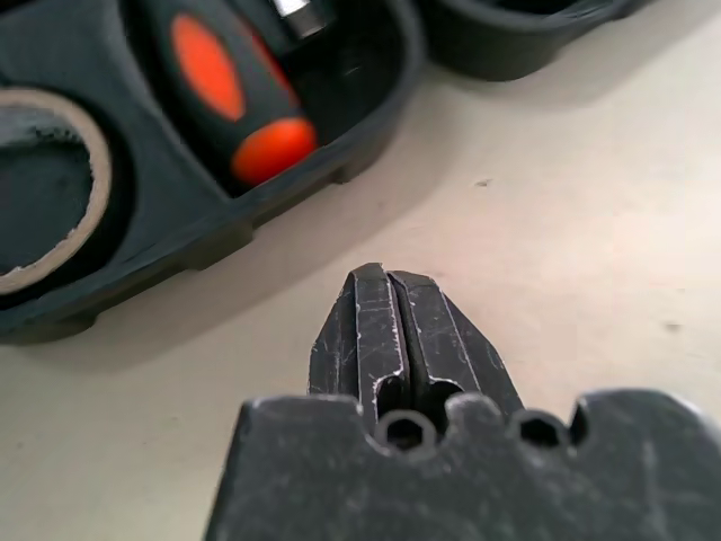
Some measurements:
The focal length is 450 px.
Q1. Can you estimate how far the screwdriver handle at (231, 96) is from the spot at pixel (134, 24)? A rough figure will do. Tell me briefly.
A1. approx 4cm

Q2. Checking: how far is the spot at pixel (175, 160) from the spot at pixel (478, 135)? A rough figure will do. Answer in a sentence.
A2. The distance is about 9cm.

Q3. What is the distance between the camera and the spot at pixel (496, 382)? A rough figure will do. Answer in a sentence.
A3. The camera is 7cm from the spot at pixel (496, 382).

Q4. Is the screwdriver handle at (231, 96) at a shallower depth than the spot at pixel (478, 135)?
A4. yep

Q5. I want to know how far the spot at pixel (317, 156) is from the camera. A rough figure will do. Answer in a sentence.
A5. The camera is 10cm from the spot at pixel (317, 156).

